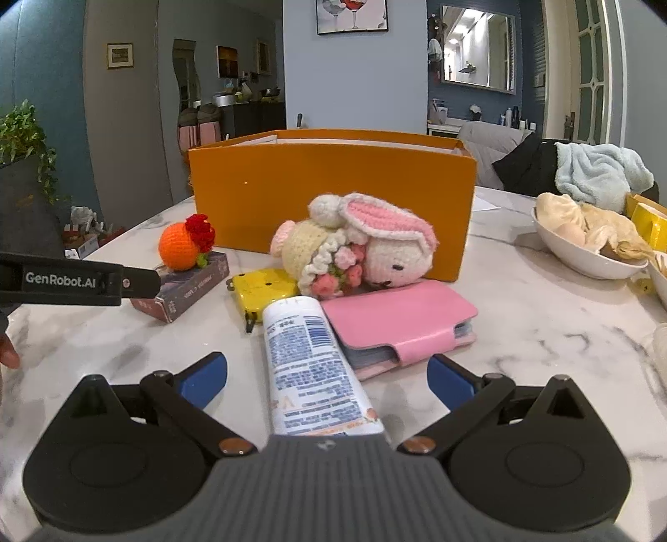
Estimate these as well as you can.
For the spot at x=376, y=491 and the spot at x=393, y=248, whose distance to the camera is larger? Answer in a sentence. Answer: Given the spot at x=376, y=491 and the spot at x=393, y=248, the farther one from the lens is the spot at x=393, y=248.
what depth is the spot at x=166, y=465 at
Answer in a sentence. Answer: The spot at x=166, y=465 lies at roughly 4.7 cm from the camera.
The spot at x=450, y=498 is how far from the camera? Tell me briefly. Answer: The spot at x=450, y=498 sits 4.2 cm from the camera.
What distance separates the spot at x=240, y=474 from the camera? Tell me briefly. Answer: The spot at x=240, y=474 sits 4.8 cm from the camera.
